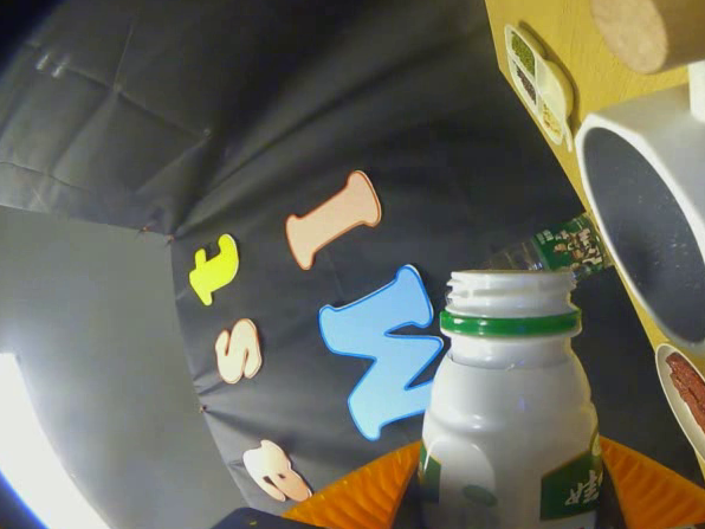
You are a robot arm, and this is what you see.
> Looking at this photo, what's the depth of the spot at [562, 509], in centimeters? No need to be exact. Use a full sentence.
The distance between the lens and the spot at [562, 509] is 7 centimeters.
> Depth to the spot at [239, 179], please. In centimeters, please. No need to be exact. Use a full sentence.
Relative to the camera, the spot at [239, 179] sits at a depth of 109 centimeters.
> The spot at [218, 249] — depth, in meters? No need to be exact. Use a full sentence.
The spot at [218, 249] sits 1.12 meters from the camera.
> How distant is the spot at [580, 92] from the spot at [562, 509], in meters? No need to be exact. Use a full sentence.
A straight line from the spot at [562, 509] to the spot at [580, 92] would be 0.43 meters long.
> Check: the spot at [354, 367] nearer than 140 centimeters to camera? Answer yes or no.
Yes
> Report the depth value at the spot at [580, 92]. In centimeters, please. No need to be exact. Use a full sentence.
From the viewpoint of this photo, the spot at [580, 92] is 33 centimeters away.
